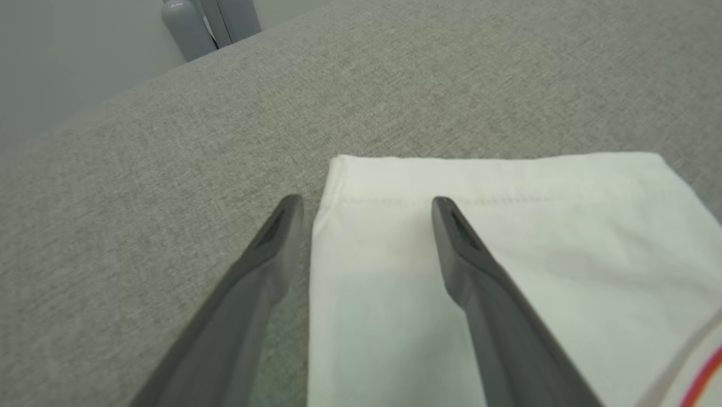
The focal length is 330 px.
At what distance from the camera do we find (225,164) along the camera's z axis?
12.1 centimetres

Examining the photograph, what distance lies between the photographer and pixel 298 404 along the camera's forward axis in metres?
0.087

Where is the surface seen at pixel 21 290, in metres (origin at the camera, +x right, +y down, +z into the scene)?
(-0.110, 0.028, 0.098)

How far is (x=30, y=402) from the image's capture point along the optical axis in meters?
0.085

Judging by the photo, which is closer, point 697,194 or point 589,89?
point 697,194

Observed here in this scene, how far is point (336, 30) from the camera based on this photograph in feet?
0.536

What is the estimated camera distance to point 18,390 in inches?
3.38

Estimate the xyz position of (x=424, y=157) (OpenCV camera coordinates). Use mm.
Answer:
(24, -18, 123)

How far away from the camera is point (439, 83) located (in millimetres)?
141

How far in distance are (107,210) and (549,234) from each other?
0.507 ft

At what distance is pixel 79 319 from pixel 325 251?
7.8 cm

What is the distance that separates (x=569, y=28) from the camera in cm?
16.3

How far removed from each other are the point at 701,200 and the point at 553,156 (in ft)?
0.185

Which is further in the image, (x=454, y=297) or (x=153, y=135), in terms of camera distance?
(x=153, y=135)

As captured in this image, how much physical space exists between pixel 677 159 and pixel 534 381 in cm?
12.9

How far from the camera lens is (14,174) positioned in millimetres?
121

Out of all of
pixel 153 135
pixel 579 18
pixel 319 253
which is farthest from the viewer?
pixel 579 18
